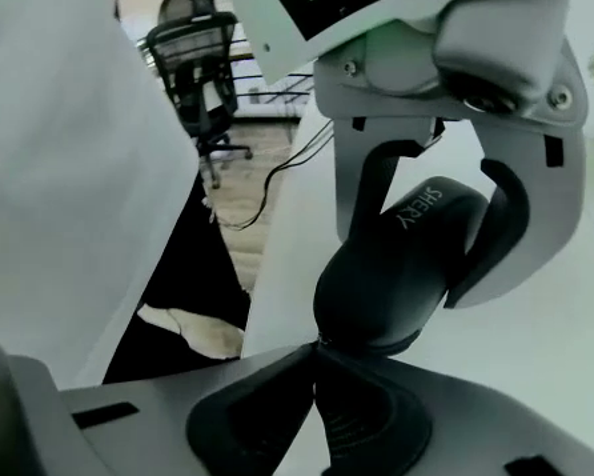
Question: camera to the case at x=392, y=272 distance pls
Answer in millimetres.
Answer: It's about 91 mm away.

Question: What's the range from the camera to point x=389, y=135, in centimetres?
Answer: Roughly 7.6 cm.

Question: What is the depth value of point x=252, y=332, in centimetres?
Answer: Point x=252, y=332 sits about 12.8 cm away.

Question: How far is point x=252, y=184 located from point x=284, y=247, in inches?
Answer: Somewhere around 52.3 in.

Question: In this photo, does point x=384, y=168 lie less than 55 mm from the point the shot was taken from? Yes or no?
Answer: No

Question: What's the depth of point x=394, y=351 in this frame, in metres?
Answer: Around 0.101 m.

